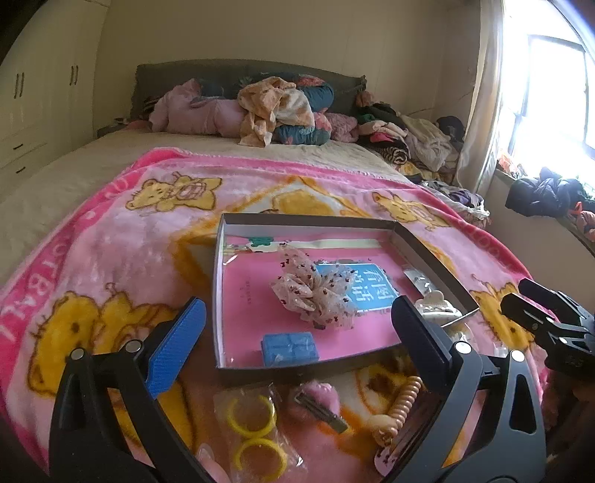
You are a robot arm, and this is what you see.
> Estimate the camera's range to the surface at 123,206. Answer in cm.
Depth: 35.2 cm.
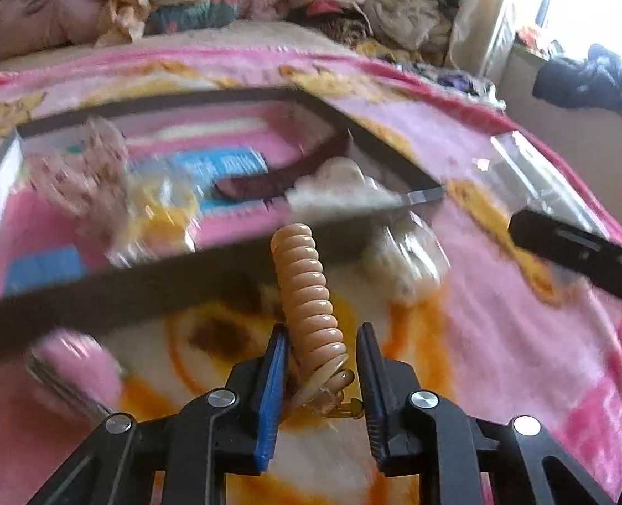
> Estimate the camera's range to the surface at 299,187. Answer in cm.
Depth: 20.3 cm.
